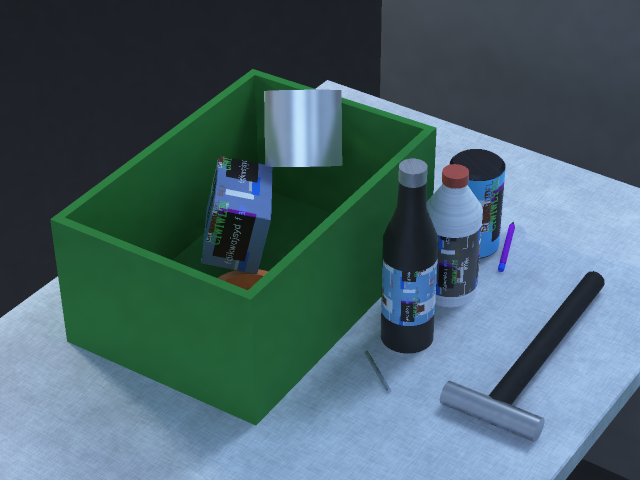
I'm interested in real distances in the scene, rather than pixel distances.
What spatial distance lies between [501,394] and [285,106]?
41.6 centimetres

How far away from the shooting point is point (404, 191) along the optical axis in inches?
61.87

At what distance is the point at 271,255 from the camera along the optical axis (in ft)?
5.983

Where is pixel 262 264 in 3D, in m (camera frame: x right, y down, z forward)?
(-0.069, 0.030, 1.809)

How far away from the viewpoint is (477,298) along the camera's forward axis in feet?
5.768

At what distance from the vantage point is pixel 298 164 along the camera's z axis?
5.657 feet

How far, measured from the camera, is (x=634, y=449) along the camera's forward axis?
2404mm

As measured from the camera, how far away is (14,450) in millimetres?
1558

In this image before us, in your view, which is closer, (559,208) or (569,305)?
(569,305)

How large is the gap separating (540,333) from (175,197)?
18.03 inches

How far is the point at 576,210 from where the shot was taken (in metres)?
1.902

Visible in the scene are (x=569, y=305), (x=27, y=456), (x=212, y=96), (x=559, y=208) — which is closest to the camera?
(x=27, y=456)

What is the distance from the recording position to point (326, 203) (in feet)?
6.203

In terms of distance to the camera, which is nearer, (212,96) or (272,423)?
(272,423)

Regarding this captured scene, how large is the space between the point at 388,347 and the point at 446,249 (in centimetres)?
12.9

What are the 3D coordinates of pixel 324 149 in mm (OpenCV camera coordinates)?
(5, -104, 1730)

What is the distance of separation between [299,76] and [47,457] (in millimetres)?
2066
